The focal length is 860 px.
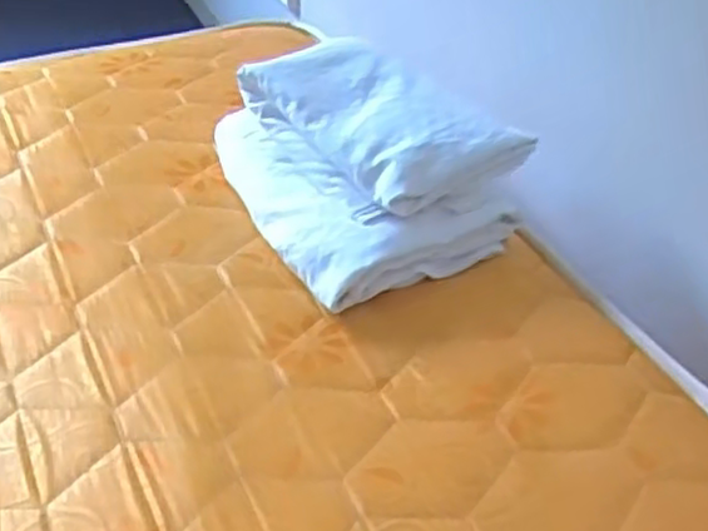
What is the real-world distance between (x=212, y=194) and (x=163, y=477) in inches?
15.50

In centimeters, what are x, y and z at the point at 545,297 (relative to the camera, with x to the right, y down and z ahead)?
(19.7, 3.3, 88.7)

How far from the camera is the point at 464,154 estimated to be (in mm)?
915

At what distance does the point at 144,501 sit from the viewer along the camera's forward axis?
684 mm

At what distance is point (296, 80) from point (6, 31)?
1.637 m

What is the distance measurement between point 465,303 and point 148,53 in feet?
2.253

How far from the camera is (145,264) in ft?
3.008

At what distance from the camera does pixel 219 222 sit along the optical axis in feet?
3.175

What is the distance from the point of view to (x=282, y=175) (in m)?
0.966

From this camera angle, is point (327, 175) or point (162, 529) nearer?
point (162, 529)

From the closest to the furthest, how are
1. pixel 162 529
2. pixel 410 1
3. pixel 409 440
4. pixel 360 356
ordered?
pixel 162 529, pixel 409 440, pixel 360 356, pixel 410 1

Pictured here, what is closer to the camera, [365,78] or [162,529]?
[162,529]

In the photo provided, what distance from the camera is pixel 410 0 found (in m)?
1.659

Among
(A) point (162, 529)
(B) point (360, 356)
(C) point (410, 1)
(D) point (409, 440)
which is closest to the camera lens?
(A) point (162, 529)

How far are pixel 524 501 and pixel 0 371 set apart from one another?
484 millimetres

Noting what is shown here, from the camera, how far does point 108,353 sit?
2.651 feet

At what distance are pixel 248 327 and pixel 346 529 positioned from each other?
0.805 feet

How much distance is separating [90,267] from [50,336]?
0.344 feet

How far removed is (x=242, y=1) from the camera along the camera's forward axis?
2198 mm

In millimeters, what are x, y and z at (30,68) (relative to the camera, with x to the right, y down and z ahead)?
(-471, -288, 1248)

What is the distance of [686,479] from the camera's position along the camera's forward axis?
714 mm

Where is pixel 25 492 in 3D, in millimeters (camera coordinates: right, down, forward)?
(-264, 183, 690)

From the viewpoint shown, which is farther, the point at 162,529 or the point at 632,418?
the point at 632,418
